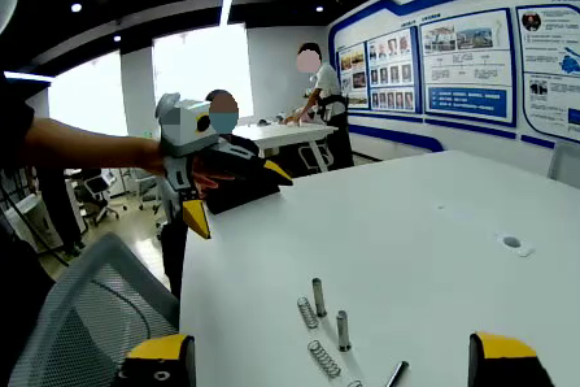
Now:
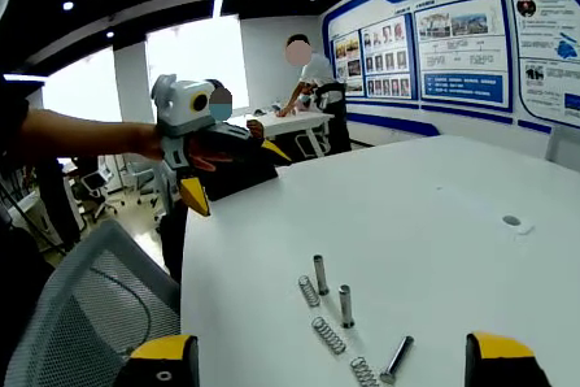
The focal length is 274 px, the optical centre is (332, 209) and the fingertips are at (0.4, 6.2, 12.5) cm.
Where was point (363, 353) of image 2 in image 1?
[360, 377]
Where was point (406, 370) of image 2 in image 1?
out of view
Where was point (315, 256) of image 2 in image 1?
[314, 279]
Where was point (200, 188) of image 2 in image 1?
[201, 211]
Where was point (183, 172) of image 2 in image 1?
[185, 193]
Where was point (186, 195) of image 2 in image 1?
[187, 216]
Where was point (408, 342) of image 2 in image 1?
[404, 367]
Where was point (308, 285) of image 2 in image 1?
[306, 306]
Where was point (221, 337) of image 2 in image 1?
[219, 354]
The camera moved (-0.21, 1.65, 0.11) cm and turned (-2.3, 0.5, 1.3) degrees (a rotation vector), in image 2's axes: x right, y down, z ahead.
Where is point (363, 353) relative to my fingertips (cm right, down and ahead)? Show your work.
In image 1: (360, 377)
Lens distortion: too large to triangulate
Depth ≈ 26.3 cm
Right of the camera ≈ 3.3 cm
Down from the camera ≈ 15.4 cm
Offset = (right, down, depth) - fingertips = (3.3, 15.4, 26.3) - (0.4, 6.2, 12.5) = (2.9, 9.2, 13.8) cm
Between the fingers? no
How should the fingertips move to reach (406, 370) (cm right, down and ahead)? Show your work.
In image 1: out of view, so can't triangulate
Depth ≈ 23.6 cm
Right of the camera ≈ 7.5 cm
Down from the camera ≈ 16.3 cm
Offset = (right, down, depth) - fingertips = (7.5, 16.3, 23.6) - (0.4, 6.2, 12.5) = (7.1, 10.1, 11.1) cm
Between the fingers? no
